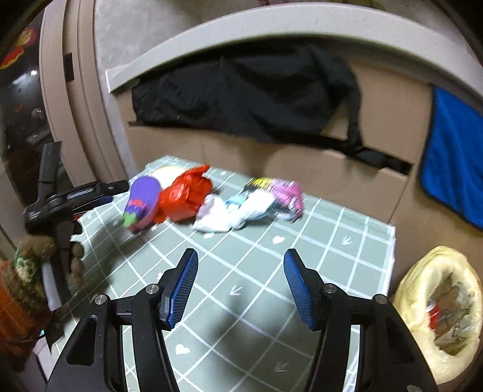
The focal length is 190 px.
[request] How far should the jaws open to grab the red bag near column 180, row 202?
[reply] For the red bag near column 180, row 202, the width is 2.3 in.
